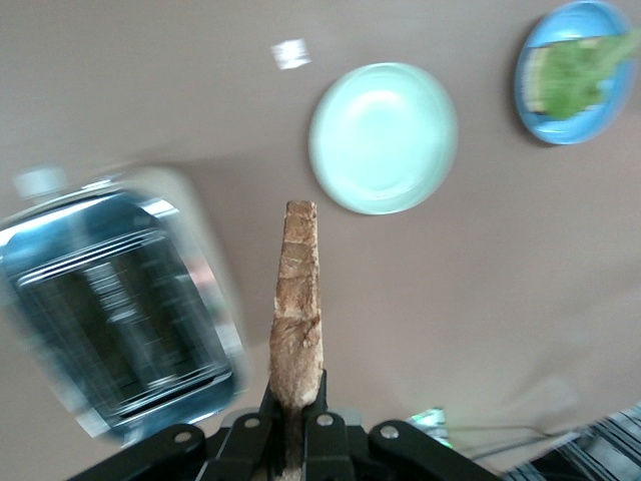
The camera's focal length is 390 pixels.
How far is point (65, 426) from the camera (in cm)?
53.9
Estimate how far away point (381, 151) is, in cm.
54.5
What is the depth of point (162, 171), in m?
0.449
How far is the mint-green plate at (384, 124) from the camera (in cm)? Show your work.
Real size ~ 19.9 cm
Edge pixels: (383, 63), (383, 213)
Apparent size = 213 - 63 = 150 px
Depth = focal length * real size / apparent size = 390 * 19.9 / 150 = 51.7 cm
